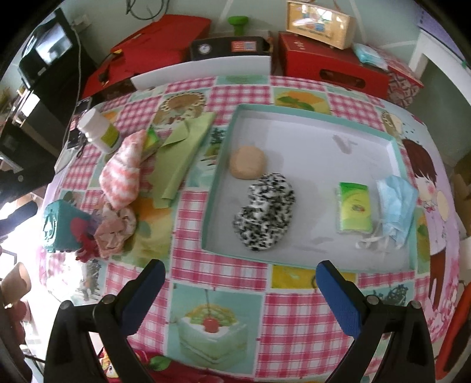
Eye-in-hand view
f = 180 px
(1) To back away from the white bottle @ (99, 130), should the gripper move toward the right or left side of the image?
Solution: Right.
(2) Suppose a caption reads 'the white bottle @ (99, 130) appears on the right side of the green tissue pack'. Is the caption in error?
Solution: Yes.
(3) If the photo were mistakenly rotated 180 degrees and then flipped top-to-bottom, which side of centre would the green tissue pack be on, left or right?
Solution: Left.
